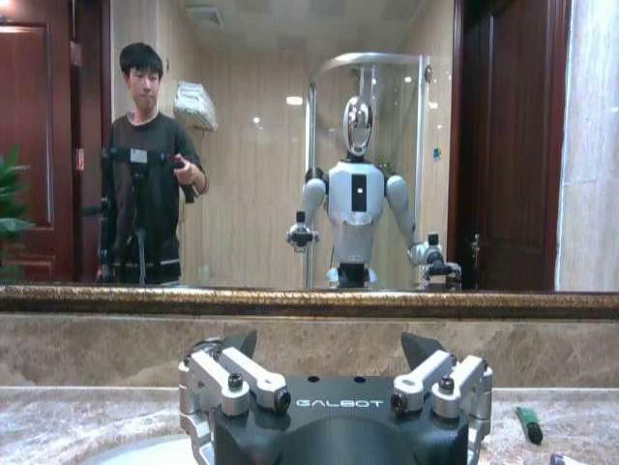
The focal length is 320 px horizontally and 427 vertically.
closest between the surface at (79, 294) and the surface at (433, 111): The surface at (79, 294).
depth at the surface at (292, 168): 3.00m.
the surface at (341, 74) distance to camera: 2.64m.
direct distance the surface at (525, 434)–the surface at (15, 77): 2.74m.
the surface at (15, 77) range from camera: 1.86m.
